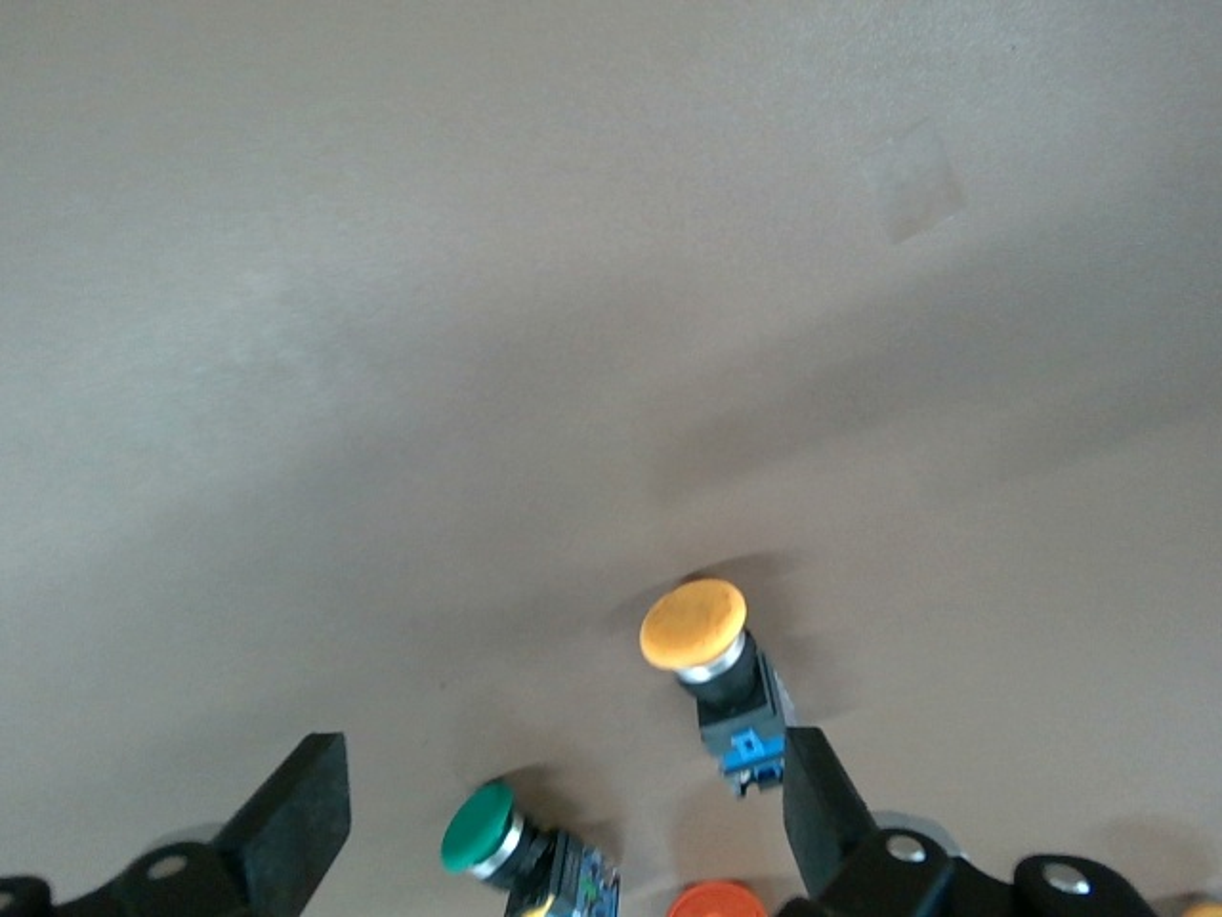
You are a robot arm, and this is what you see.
<question>Scanning the image column by column from right to left, which do you reach first, the green cap @ 478,830 or the yellow cap @ 697,619?</question>
<answer>the yellow cap</answer>
<question>If a crop box centered on the green cap @ 478,830 were slid until it was centered on the yellow cap @ 697,619, would it slide right or left?</question>
<answer>right</answer>
<question>Sliding a ruler held flat across the picture from its bottom edge upward, which of the yellow cap @ 697,619 or the green cap @ 478,830 does the ruler reach first?</question>
<answer>the green cap</answer>
<question>Once the picture is rotated 180 degrees, which would have the smaller top-origin y pixel value, the yellow cap @ 697,619 or the green cap @ 478,830?</question>
<answer>the green cap</answer>
